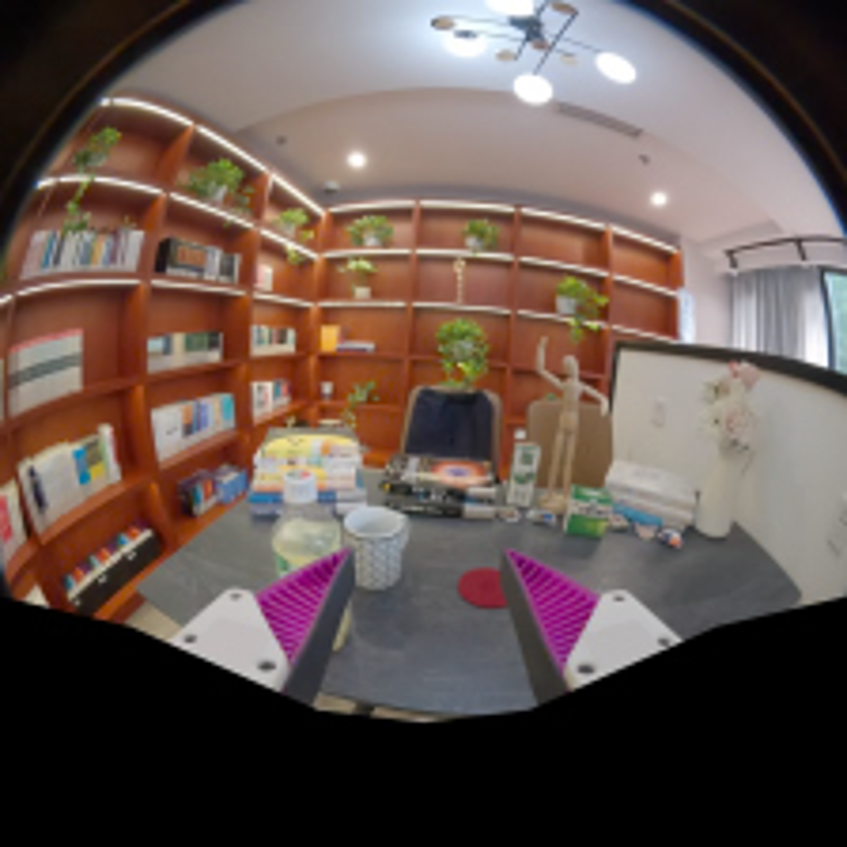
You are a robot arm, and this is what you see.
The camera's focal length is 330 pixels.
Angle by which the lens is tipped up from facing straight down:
76°
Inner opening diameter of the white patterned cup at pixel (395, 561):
7 centimetres
